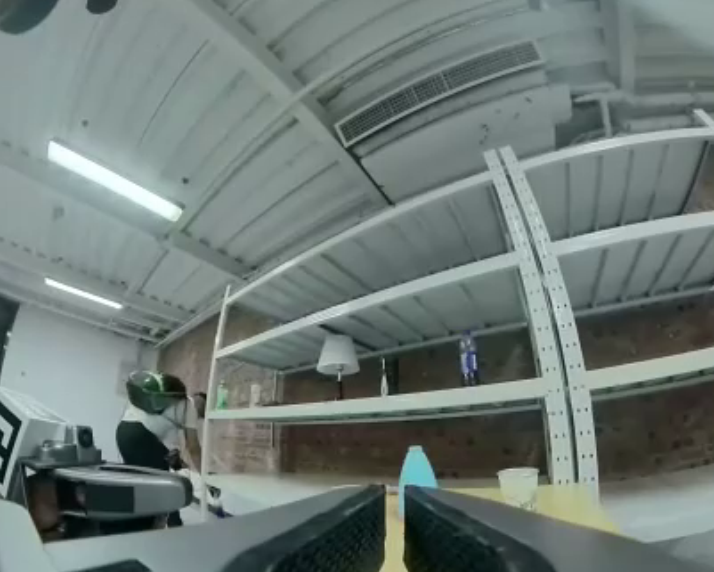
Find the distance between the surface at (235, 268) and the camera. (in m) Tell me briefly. I'd estimate 3.25 m.
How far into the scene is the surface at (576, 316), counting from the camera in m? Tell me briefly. Estimated at 1.08 m.
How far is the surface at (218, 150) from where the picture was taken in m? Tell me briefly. It's about 2.01 m away.
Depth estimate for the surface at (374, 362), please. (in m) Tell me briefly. 1.71 m.
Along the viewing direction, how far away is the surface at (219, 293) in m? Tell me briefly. Depth: 3.89 m.
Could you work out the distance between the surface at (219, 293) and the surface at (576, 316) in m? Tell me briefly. Around 4.19 m.
